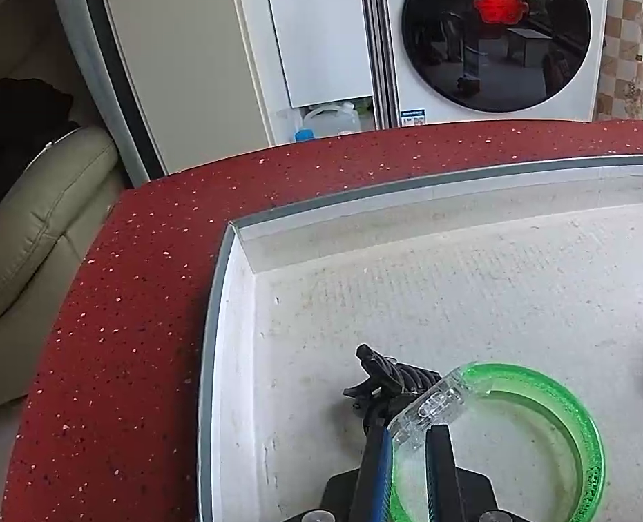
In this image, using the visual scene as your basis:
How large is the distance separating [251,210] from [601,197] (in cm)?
22.3

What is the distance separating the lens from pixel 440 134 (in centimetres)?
31.6

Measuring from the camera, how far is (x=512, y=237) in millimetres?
207

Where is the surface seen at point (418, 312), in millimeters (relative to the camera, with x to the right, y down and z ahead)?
(43, 23, 184)

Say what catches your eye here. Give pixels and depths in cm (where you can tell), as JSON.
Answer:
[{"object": "white tray", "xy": [241, 299], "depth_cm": 19.7}, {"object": "green bangle", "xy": [577, 442]}, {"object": "red speckled table", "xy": [82, 381], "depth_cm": 21.2}]

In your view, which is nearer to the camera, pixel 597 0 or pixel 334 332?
pixel 334 332

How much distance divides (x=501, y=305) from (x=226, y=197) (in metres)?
0.212

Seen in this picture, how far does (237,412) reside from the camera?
0.512 feet

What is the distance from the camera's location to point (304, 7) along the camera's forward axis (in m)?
0.946

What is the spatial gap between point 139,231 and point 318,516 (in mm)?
286

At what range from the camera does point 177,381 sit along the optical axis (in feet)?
0.635

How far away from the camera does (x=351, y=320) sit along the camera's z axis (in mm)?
190

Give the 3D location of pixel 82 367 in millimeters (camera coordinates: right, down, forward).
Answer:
(-145, 55, 220)

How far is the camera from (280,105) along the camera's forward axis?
1035 millimetres

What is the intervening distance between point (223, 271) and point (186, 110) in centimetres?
75.4

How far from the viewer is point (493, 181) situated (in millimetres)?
204

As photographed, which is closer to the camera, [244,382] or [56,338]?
[244,382]

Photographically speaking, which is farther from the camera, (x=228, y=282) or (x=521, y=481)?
(x=228, y=282)
